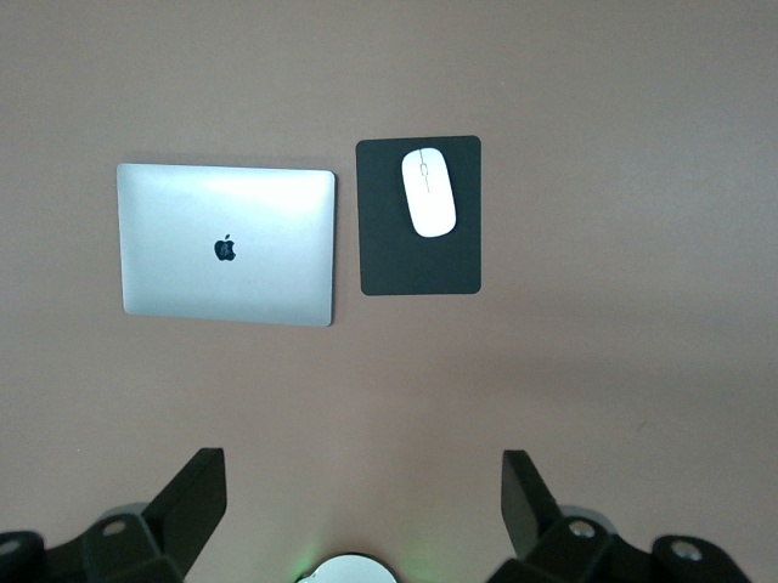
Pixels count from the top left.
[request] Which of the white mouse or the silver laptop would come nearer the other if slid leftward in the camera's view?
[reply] The white mouse.
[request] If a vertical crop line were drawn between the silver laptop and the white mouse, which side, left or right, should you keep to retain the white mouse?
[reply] Right.
